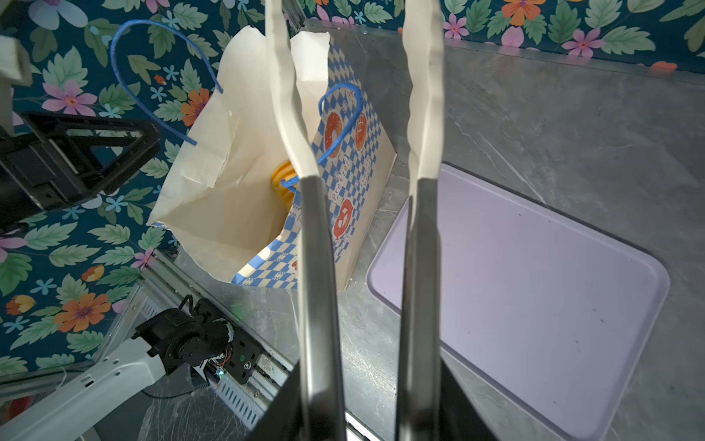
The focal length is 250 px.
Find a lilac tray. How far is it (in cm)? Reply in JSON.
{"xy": [552, 296], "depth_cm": 37.8}
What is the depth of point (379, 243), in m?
0.478
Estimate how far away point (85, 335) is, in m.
0.580
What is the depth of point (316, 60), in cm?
29.5
